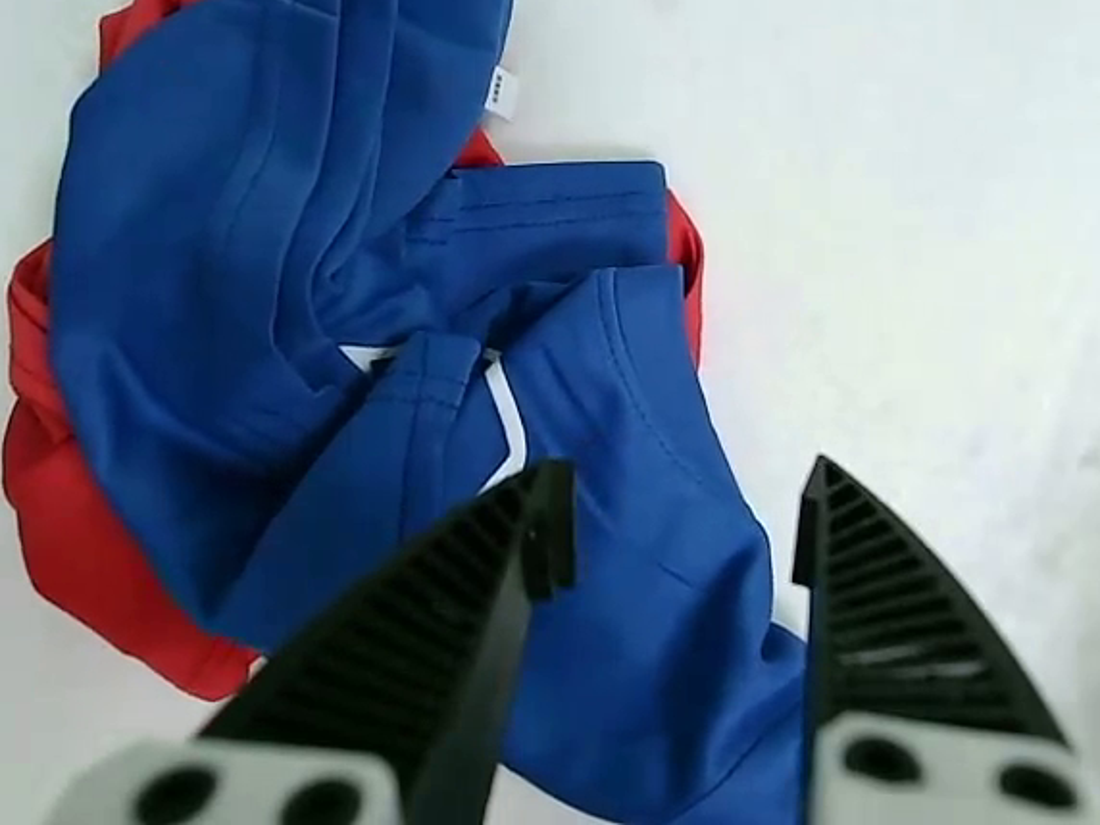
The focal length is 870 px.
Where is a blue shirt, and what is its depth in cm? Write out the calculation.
Pixel: (291, 193)
Opposite edges: (110, 500), (683, 329)
Span in the image = √((683 − 110)² + (500 − 329)²) = 598 px
Real span ≈ 13.9 cm
Distance = focal length × real span / span in the image = 870 × 13.9 / 598 = 20.2 cm
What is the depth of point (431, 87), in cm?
22.2
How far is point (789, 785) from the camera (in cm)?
21.3
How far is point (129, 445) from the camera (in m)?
0.199
